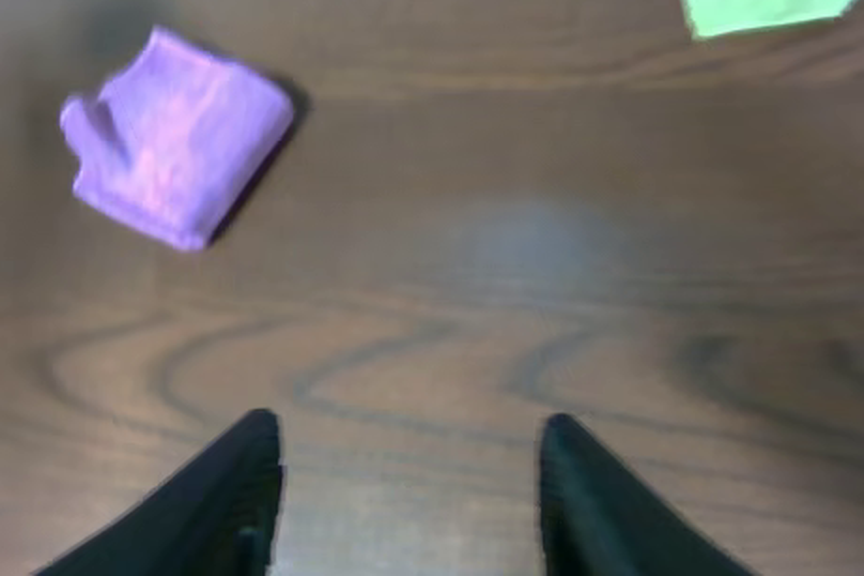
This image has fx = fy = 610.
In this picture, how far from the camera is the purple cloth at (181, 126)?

I'd estimate 44.6cm.

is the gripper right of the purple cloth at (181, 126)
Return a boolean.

true

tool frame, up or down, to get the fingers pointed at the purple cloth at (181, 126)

Shift down.

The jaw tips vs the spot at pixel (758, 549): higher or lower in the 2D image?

The jaw tips are higher in the 2D image.

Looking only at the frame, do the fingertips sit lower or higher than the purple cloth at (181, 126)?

The fingertips are lower in the frame.

